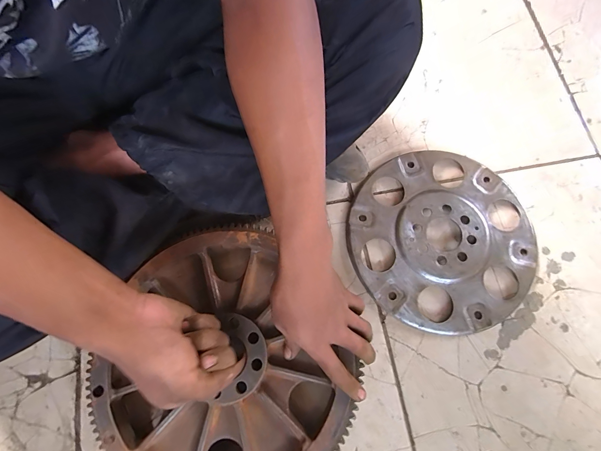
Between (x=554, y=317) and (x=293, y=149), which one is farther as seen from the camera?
(x=554, y=317)

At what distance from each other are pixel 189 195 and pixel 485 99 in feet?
1.65

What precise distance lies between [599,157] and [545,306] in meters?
0.27

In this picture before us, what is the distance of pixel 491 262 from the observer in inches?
16.29

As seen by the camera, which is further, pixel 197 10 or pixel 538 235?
pixel 538 235

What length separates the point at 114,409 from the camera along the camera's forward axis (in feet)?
1.10

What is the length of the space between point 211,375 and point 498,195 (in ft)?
1.50

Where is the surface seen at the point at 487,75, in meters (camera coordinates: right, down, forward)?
(0.329, -0.264, 0.521)

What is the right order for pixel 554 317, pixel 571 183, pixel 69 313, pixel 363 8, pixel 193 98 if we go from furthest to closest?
1. pixel 571 183
2. pixel 554 317
3. pixel 193 98
4. pixel 363 8
5. pixel 69 313

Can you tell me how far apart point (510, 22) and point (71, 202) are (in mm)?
756

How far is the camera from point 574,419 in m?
0.37

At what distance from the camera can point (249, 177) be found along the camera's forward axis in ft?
1.16

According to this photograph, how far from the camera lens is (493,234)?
1.396 ft

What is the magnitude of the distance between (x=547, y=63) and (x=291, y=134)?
1.805 feet

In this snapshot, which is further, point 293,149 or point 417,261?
point 417,261

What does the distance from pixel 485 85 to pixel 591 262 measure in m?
0.32

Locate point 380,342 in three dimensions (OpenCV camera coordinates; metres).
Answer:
(0.107, 0.157, 0.398)

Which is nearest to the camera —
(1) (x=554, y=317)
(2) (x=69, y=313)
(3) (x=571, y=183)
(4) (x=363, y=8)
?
(2) (x=69, y=313)

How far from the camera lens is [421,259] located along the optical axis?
0.41 m

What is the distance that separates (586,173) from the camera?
0.46 meters

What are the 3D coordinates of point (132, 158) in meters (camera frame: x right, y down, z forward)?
(-0.200, -0.079, 0.352)

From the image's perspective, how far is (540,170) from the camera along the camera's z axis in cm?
46.2

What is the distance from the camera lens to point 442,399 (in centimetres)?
37.5
